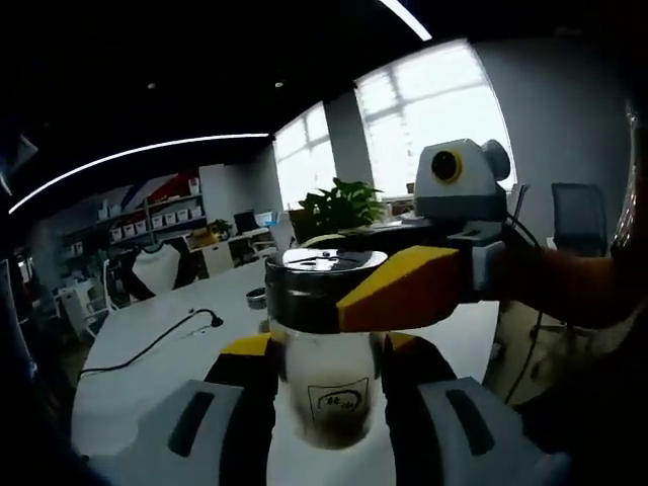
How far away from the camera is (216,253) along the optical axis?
2.567 meters

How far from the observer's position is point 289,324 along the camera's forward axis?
75mm

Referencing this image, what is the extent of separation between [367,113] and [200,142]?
12.017 ft

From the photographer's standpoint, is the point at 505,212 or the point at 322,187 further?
the point at 322,187

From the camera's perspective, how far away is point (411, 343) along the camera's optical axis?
0.293 ft

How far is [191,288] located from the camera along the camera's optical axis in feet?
2.866

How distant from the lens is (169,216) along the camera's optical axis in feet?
12.391

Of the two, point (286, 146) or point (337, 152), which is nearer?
point (337, 152)

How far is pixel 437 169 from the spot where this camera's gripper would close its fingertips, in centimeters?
13.8

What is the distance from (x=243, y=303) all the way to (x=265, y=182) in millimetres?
4484

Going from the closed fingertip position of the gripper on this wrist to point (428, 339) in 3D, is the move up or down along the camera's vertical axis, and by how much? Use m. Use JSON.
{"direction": "down", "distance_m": 0.131}

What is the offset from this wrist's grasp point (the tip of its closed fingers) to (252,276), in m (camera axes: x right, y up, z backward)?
(-0.356, -0.112, -0.798)

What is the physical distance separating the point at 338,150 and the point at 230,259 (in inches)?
85.72

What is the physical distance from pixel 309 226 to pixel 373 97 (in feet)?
7.530

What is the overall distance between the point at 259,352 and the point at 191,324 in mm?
615

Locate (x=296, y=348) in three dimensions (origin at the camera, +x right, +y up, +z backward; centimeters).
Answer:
(-1.4, -4.3, -7.6)

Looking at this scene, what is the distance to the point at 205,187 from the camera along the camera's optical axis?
441.6cm

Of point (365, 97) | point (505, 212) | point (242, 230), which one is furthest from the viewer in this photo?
point (242, 230)

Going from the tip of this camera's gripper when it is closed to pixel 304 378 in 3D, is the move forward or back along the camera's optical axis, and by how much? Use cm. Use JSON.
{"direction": "back", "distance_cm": 4.8}

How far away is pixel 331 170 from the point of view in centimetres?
319.4

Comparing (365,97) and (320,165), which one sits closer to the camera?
(365,97)

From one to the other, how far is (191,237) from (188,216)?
2.074m

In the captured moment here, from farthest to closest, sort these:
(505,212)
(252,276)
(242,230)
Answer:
1. (242,230)
2. (252,276)
3. (505,212)

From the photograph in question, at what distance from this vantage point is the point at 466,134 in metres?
1.666

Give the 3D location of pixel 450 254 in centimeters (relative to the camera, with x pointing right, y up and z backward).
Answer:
(4.0, -0.4, -6.3)

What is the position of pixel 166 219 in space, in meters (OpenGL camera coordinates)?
(-3.691, 0.500, -3.727)

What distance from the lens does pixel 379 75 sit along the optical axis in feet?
6.882
